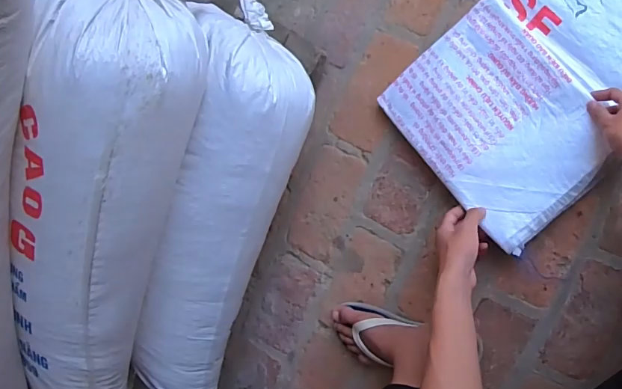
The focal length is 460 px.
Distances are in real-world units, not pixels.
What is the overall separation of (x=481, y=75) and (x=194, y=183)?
0.456 m

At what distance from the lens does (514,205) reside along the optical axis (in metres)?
0.614

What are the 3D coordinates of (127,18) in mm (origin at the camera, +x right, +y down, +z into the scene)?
(-211, -170, 444)

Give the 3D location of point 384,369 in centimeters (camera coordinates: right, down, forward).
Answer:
(10.6, 30.3, 75.2)

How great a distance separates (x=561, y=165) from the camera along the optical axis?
0.581m

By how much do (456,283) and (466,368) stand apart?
0.115 m

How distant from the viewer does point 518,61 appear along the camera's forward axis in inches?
24.70

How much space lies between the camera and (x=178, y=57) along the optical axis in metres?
0.488

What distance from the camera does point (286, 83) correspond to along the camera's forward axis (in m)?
0.645

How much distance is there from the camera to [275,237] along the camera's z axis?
2.930 feet

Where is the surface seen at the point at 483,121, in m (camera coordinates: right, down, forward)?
(0.258, -0.109, 0.648)

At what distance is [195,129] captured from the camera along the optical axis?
1.966 feet

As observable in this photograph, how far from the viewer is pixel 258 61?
2.027ft

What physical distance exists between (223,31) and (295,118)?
6.46 inches

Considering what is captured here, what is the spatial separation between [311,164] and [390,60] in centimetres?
23.7

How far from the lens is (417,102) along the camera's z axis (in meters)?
0.706
